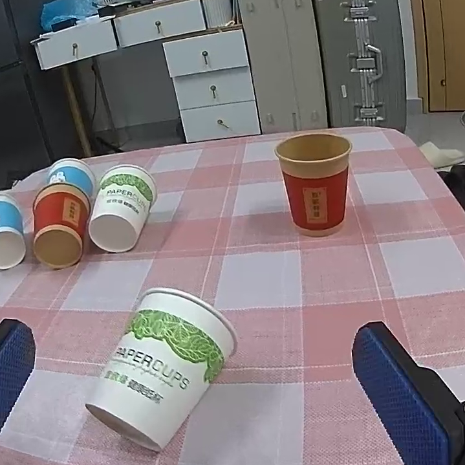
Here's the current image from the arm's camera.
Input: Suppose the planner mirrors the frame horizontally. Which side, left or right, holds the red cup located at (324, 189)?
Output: left
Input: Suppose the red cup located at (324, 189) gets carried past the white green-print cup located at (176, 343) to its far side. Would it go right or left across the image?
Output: left
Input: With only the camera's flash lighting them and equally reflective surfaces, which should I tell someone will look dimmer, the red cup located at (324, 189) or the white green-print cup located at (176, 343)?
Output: the red cup
